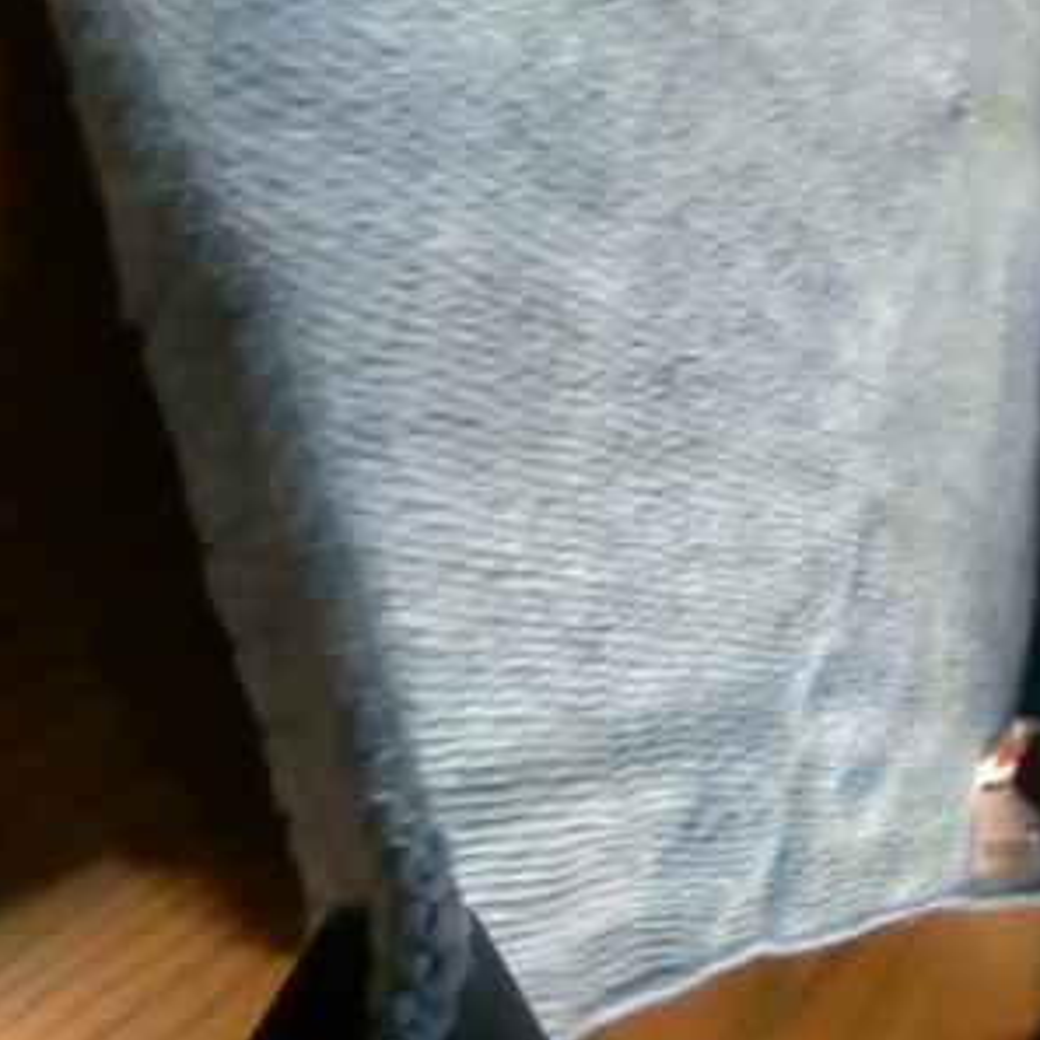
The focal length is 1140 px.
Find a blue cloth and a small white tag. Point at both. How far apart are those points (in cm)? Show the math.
Blue cloth: pixel (656, 229), depth ≈ 13.4 cm
Small white tag: pixel (1017, 852), depth ≈ 23.8 cm
Difference in the image plane ≈ 14.2 cm
Depth difference = 23.8 - 13.4 = 10.4 cm
Distance = √(difference in the image plane² + depth difference²) = √(14.2² + 10.4²) = 17.6 cm
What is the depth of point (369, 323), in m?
0.11
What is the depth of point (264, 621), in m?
0.10
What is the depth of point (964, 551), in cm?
21.0
